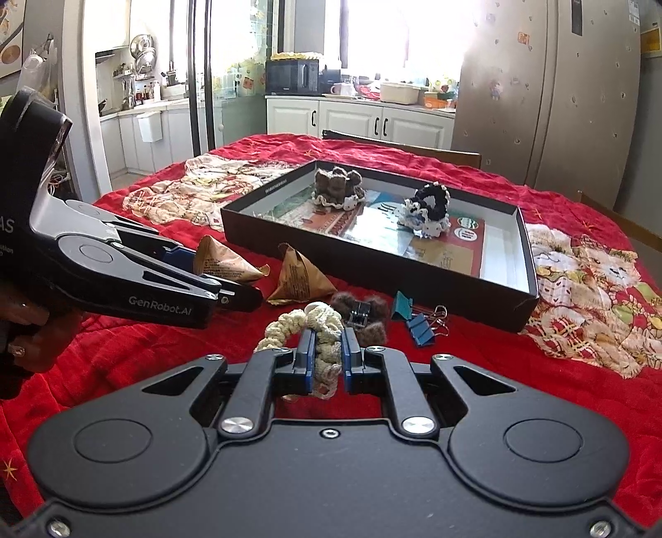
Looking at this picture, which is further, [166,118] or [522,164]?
[166,118]

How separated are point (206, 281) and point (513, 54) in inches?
58.57

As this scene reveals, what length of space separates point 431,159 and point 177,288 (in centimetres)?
61.5

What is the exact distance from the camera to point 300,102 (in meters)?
1.92

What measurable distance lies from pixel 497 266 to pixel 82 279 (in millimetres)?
352

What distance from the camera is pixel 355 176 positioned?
401mm

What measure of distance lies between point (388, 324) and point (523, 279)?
0.15m

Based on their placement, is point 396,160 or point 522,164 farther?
point 522,164

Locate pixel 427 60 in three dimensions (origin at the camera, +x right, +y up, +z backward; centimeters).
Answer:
(70.1, 142.2, -177.6)

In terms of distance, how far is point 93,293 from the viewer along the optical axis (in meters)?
0.10

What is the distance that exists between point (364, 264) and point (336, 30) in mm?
2423

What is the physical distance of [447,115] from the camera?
1541 millimetres

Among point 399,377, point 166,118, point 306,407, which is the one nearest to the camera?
point 399,377

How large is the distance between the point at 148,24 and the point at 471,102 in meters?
3.89

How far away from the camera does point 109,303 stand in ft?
0.35

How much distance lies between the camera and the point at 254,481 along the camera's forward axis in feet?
0.13

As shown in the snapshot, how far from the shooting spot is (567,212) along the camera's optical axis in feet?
1.54

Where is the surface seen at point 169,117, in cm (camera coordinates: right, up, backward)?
(-144.0, 129.1, -231.1)

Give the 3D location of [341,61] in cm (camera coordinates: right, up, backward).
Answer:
(10.2, 155.3, -204.6)

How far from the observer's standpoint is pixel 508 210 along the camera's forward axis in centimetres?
37.1

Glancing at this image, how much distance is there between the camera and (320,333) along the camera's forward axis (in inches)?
5.52

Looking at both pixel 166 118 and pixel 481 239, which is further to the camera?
pixel 166 118

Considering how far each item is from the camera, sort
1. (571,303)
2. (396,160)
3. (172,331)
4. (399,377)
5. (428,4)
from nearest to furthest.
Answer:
(399,377) → (172,331) → (571,303) → (396,160) → (428,4)
